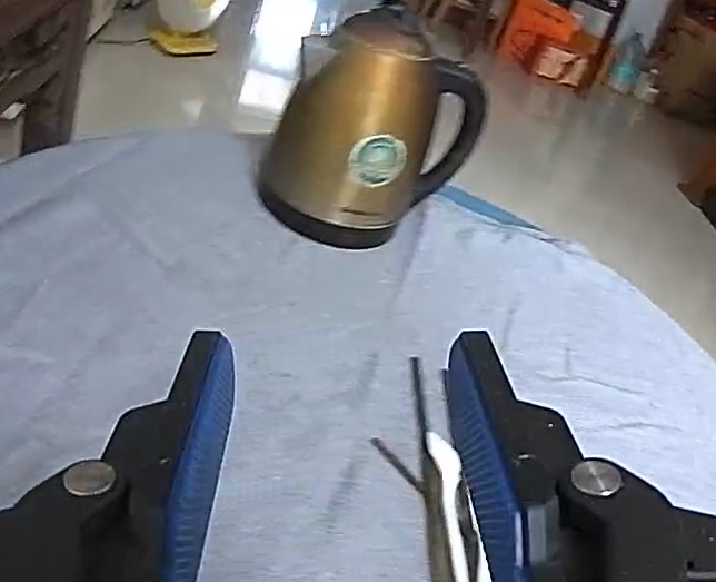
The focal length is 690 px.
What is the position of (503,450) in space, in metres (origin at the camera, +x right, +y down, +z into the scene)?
(0.020, 0.022, 0.091)

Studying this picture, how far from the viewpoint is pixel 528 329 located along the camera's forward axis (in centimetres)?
66.5

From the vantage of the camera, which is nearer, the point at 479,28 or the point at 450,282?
the point at 450,282

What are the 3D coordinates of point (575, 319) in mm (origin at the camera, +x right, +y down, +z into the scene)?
(231, 36, 704)

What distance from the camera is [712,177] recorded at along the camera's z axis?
311.2cm

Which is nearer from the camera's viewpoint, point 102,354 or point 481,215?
point 102,354

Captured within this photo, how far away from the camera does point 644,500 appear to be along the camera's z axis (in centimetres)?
7.6

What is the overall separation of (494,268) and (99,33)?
2.261m

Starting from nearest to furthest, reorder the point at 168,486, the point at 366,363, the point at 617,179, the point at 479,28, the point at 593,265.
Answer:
the point at 168,486
the point at 366,363
the point at 593,265
the point at 617,179
the point at 479,28

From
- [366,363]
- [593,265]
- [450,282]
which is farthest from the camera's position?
[593,265]

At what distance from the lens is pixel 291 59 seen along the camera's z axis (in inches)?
111.79

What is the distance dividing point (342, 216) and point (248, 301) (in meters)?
0.143

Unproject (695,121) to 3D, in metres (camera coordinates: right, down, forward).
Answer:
(2.457, -1.133, 4.396)

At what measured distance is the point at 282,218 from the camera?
2.204 feet

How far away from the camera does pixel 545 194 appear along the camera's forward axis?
2.590m

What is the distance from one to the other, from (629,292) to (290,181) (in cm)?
44.0

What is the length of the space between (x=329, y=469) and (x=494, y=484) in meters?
0.378

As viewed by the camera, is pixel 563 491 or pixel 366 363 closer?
pixel 563 491

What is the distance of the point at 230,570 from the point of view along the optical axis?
1.208 feet

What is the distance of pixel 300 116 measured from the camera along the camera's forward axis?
2.080ft

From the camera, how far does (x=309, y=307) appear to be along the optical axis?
0.581 m

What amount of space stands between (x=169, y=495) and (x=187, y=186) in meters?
0.617

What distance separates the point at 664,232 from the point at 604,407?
238.3 cm
